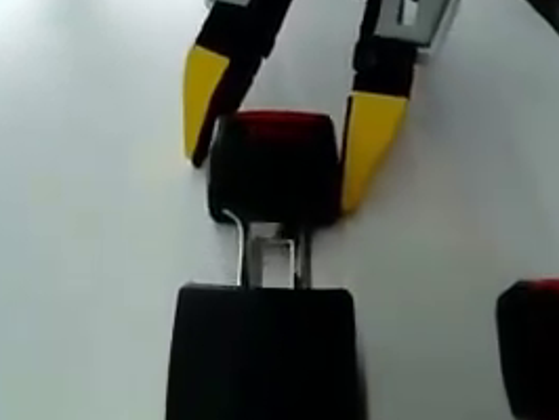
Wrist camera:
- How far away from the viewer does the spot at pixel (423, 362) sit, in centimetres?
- Approximately 15.0 centimetres.
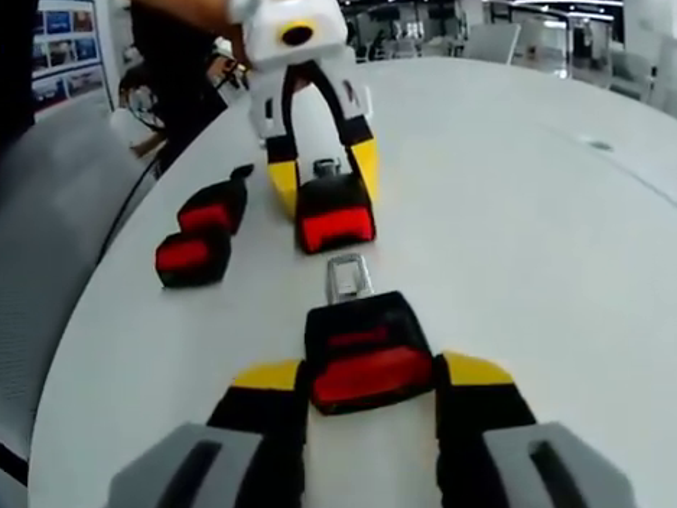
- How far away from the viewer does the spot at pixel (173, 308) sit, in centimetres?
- Approximately 19.1 centimetres.
